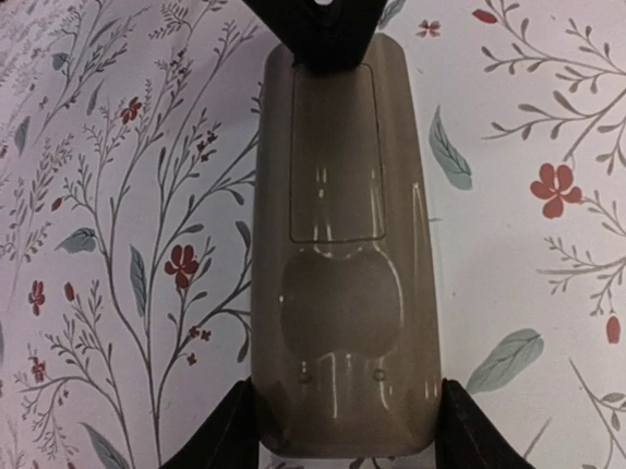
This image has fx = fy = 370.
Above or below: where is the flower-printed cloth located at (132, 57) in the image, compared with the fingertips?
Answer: Above
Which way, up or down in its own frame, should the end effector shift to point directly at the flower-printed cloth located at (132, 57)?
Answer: Up
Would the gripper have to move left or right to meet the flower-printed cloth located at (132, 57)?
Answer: Left
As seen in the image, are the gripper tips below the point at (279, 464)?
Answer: No
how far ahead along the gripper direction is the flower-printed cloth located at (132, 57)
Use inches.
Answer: 5.1 inches
